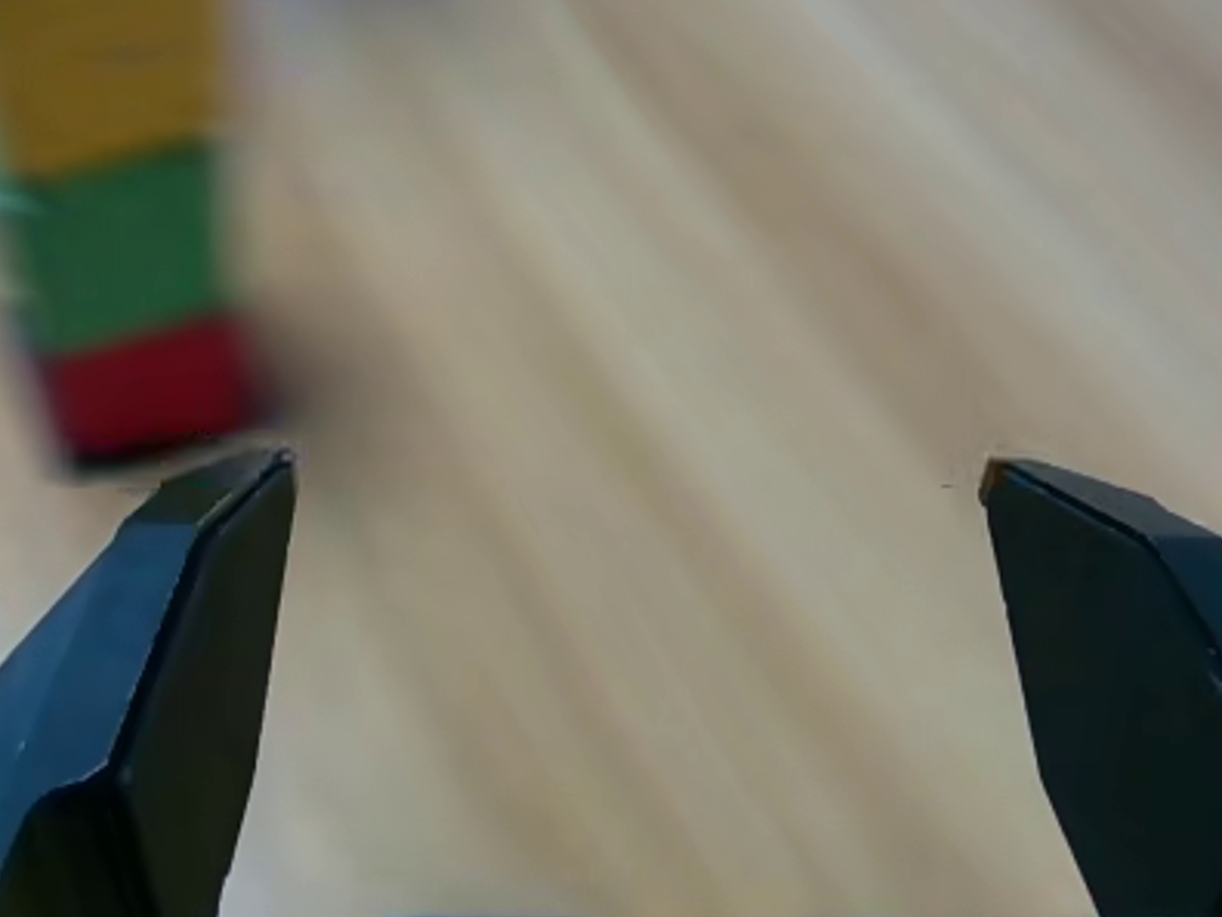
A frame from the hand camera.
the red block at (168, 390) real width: 39 millimeters
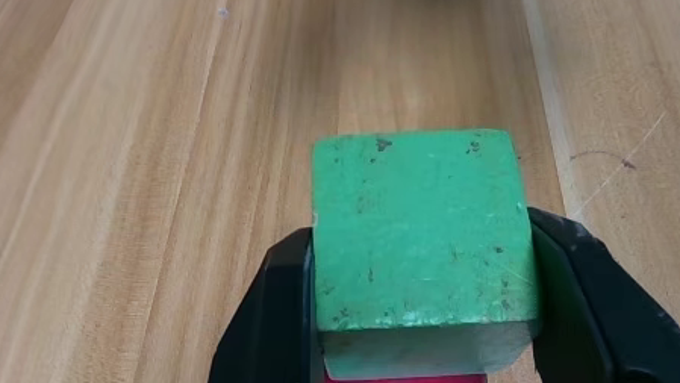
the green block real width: 41 millimeters
